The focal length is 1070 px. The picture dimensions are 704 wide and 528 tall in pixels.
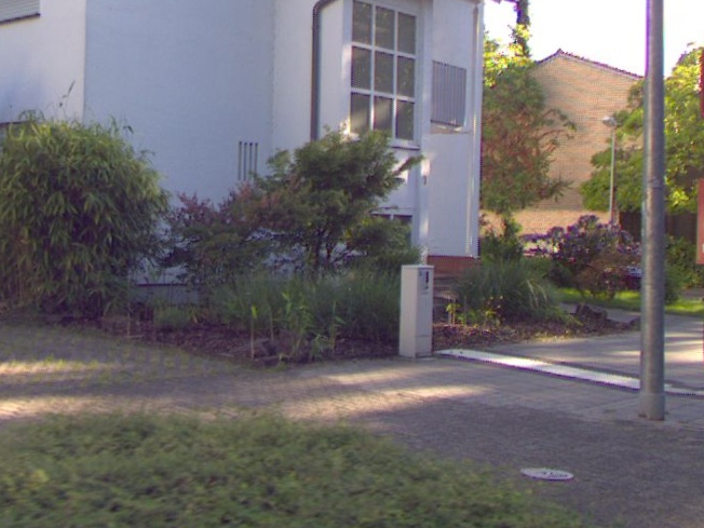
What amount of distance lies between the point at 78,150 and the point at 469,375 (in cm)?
514

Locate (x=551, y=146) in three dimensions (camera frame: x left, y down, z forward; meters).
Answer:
(-6.66, -3.93, 39.30)

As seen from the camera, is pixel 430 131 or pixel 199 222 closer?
pixel 199 222

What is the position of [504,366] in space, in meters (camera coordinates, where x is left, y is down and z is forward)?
(-1.44, 0.97, 11.14)

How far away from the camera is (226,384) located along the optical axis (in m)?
8.87

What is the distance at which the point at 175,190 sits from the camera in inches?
627

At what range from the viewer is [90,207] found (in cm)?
1237

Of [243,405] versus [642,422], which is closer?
[243,405]

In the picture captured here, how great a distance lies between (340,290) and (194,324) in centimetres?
164

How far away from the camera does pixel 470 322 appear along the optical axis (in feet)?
45.8

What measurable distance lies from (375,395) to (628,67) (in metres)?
30.7

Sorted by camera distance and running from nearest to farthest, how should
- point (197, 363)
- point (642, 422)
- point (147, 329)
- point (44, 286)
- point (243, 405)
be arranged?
point (243, 405)
point (642, 422)
point (197, 363)
point (147, 329)
point (44, 286)

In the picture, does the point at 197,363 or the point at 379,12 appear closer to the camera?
the point at 197,363

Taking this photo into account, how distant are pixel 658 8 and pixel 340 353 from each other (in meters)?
4.18

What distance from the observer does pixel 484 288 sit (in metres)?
15.9

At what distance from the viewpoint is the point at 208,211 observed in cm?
1397

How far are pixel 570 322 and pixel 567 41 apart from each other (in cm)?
2525

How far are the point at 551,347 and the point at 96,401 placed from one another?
6630mm

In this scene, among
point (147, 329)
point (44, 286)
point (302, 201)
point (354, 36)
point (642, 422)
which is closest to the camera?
point (642, 422)

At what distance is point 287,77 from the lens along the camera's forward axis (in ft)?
57.8

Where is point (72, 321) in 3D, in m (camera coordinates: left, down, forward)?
(3.17, 0.64, 11.90)

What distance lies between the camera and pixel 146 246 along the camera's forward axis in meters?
13.7

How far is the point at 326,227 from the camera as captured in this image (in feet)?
49.0
